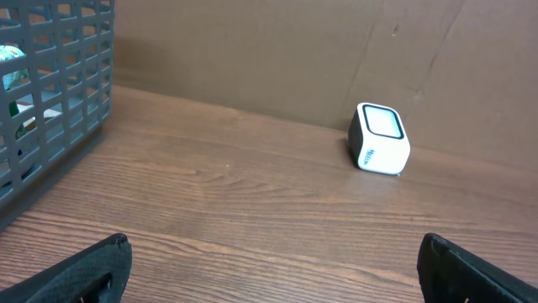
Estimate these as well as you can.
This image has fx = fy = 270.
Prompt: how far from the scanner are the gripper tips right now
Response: approximately 430 millimeters

